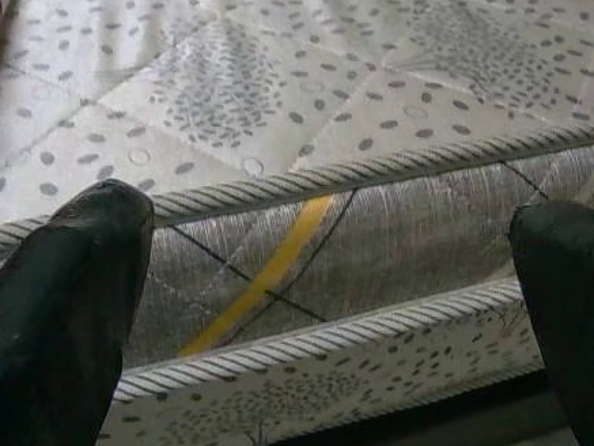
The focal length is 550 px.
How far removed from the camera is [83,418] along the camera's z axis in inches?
2.92

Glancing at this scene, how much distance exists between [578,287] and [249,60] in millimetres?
233

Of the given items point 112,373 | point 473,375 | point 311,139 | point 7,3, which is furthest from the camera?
point 473,375

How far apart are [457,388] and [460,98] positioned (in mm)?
201

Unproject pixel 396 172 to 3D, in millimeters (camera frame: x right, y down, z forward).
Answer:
(43, -22, 238)

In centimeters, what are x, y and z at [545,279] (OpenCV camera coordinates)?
(4.0, 0.9, 9.0)

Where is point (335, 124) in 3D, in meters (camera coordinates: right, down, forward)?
(0.018, -0.046, 0.256)

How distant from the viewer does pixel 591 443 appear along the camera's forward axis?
80 millimetres

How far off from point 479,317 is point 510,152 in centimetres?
9.2

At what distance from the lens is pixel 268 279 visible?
0.754ft

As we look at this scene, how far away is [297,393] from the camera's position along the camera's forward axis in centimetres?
29.5

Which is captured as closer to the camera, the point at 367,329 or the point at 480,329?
the point at 367,329

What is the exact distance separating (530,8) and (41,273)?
0.355m

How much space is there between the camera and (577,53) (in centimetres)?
30.8

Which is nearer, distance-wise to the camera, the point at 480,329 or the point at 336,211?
the point at 336,211

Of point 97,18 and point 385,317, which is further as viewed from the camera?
point 97,18

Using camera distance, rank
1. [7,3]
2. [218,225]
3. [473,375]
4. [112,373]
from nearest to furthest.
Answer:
[112,373] < [218,225] < [7,3] < [473,375]

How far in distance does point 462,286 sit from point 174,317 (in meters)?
0.136

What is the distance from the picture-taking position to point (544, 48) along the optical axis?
0.310 m

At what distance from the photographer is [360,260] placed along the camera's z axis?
241 millimetres

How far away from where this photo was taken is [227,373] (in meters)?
0.256

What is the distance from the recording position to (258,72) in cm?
27.7

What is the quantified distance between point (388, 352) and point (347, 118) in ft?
0.405
